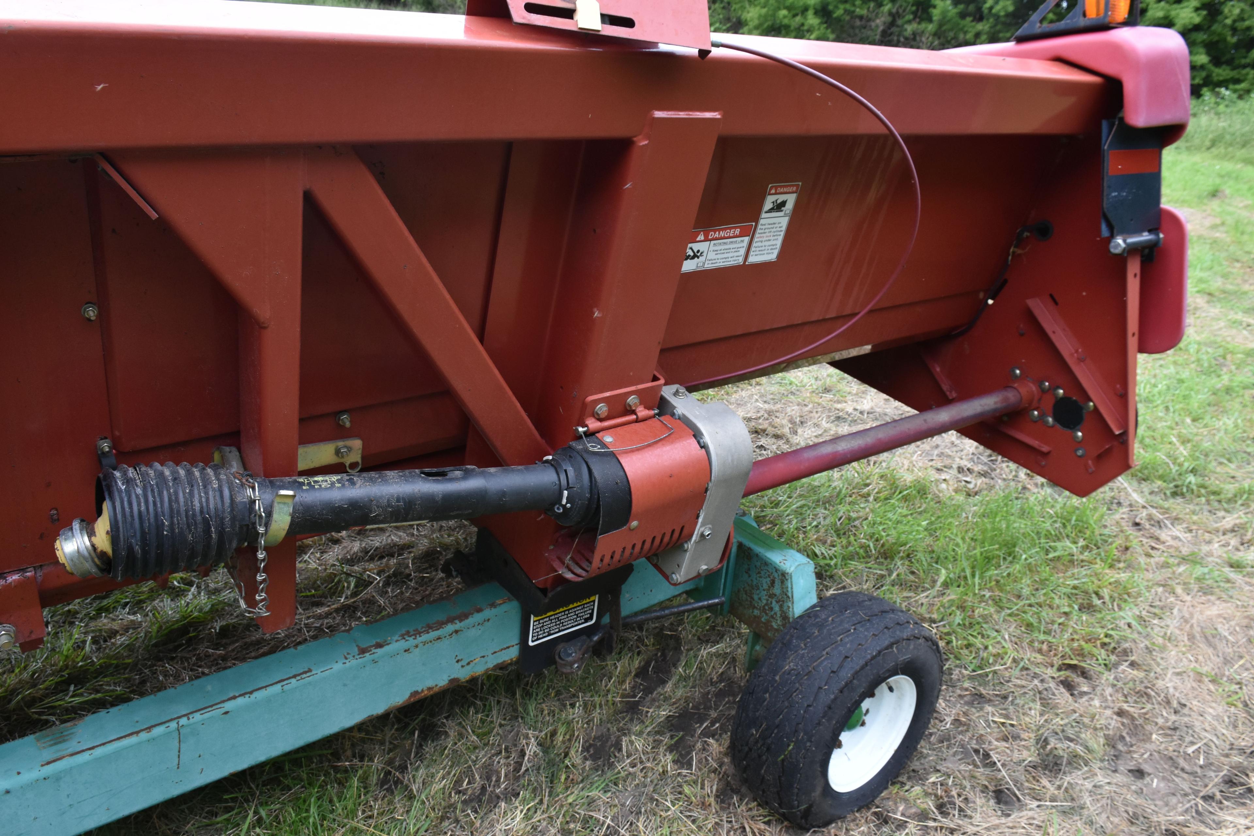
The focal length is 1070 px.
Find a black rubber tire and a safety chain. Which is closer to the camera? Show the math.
Black rubber tire: pixel (827, 702), depth ≈ 196.5 cm
Safety chain: pixel (260, 552), depth ≈ 149.5 cm
Compare the depths: 149.5 < 196.5
Answer: safety chain
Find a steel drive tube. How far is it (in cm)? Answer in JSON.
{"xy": [883, 438], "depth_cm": 239.2}
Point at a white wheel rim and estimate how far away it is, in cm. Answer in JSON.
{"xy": [873, 735], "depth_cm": 221.1}
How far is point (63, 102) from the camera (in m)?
1.198
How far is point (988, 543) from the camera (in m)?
3.088
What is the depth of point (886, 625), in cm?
206.9
